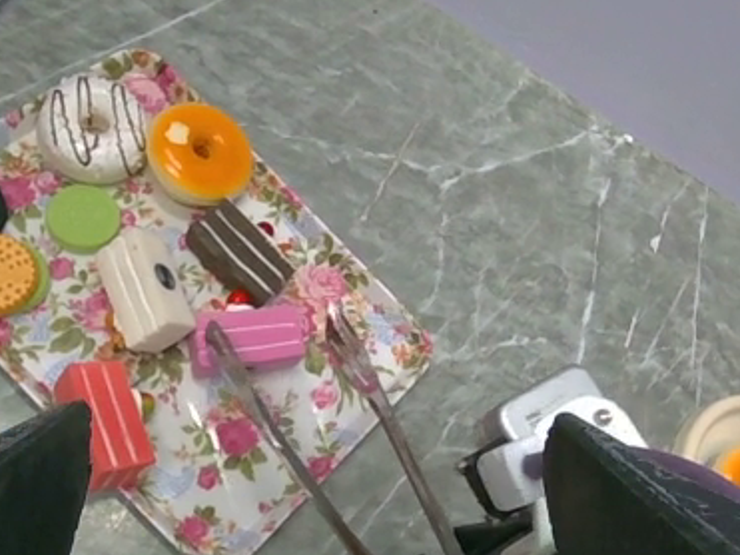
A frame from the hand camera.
To centre the floral tray at (218, 494), which direction would be productive to pan, right or left? Return JSON. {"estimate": "left"}
Swinging the camera to the right, is the white doughnut at (90, 128) lost from view later or earlier than the middle of the current shot? Return JSON. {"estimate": "earlier"}
If x were measured leftward from the right edge, which of the floral tray at (218, 494) and the image centre would have the higher x, the centre or the object? Return JSON. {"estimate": "the object"}
